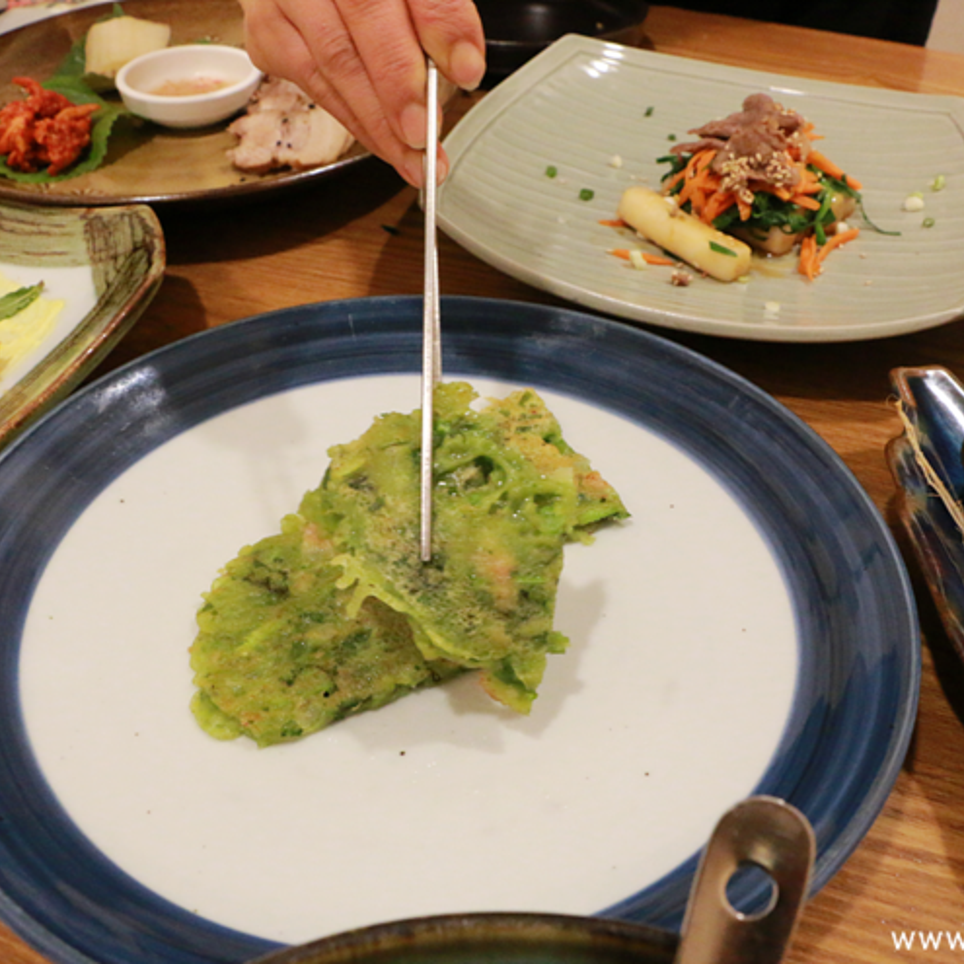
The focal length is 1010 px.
What depth does the camera see the green pancake near <378, 585> at (cm)? Digits only.
25.8
Out of point <254, 353> and the small dipping sauce dish near <187, 84>, which is closer in?
point <254, 353>
In three-dimensional space, how far apart are the small dipping sauce dish near <187, 84> and the green pancake near <378, 585> (cm)? Digits only.
37.1
From the viewpoint of this shot, is point <365, 330> under 20 centimetres away?
No
What distance separates point <906, 199> from point <365, 330> (cm)? Digits only.
25.4
I want to know how far point <906, 199> is from the camera. (in cm) Digits only.
44.1
I'd like the distance from the camera to point <380, 335>. (in cm) Digits only.
35.2
